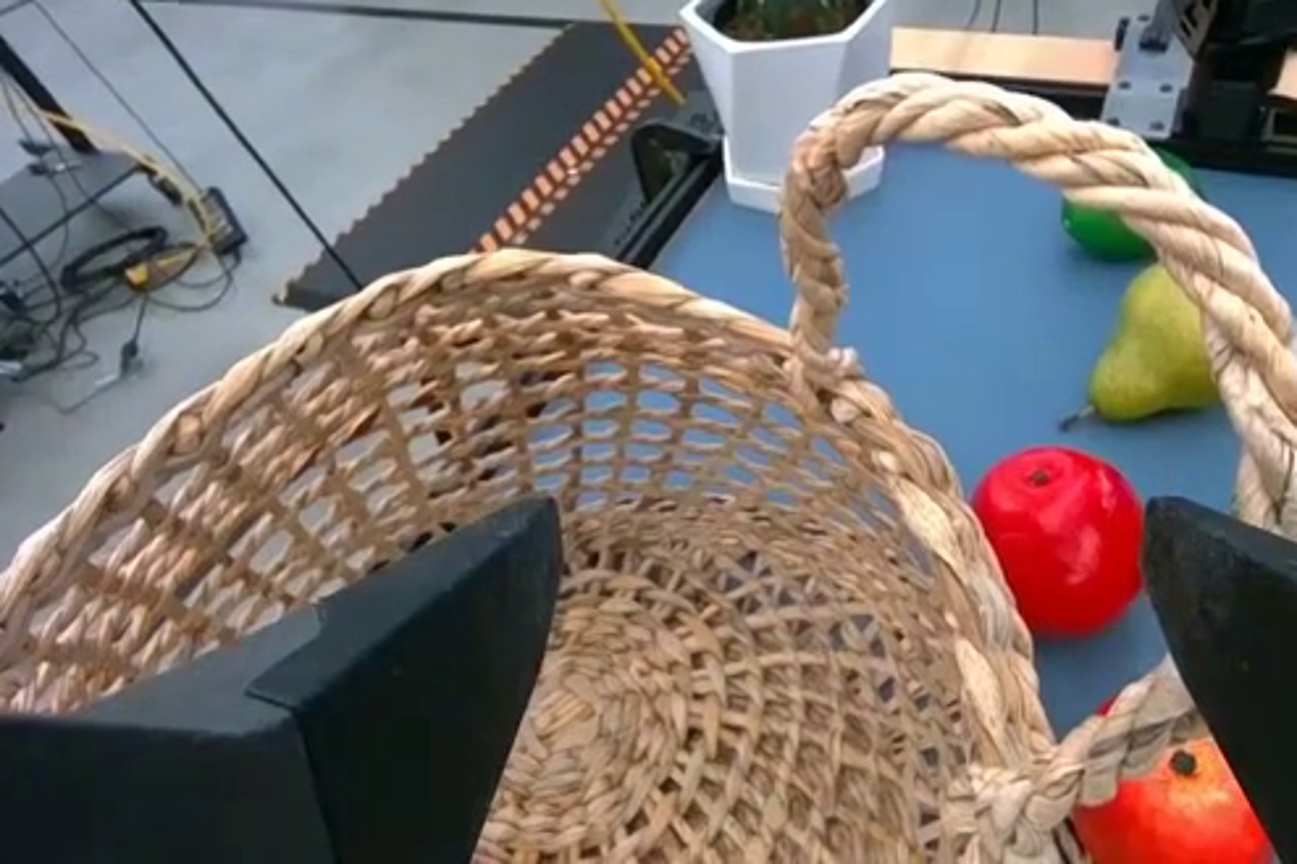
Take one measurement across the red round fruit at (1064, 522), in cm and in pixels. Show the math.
True size ≈ 8.3 cm
Endpoints: (1031, 449), (1110, 624)
Size in the image = √((1110 − 1031)² + (624 − 449)²) = 192 px
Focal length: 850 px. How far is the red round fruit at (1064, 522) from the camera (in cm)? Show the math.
Distance = focal length × true size / size in the image = 850 × 8.3 / 192 = 36.7 cm
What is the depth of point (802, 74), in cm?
55.2
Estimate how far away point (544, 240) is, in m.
2.09
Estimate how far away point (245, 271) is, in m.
2.27
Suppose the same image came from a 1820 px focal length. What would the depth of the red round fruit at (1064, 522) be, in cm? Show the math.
Distance = focal length × true size / size in the image = 1820 × 8.3 / 192 = 78.7 cm
